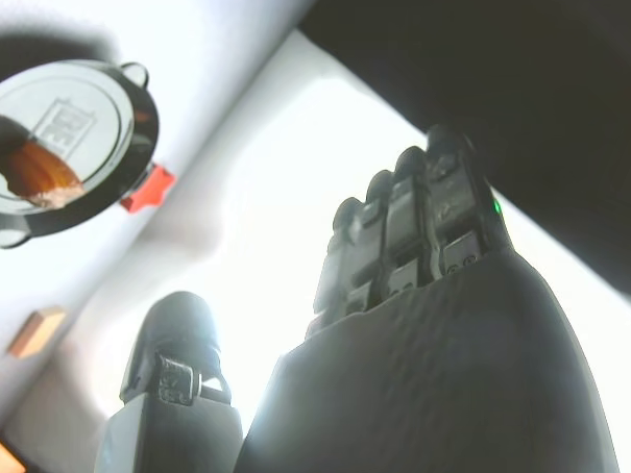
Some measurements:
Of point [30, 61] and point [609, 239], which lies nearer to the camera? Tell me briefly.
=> Point [30, 61] is closer.
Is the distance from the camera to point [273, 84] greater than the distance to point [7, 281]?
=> yes
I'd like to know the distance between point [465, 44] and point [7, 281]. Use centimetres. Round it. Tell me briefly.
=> Estimated: 56 cm.
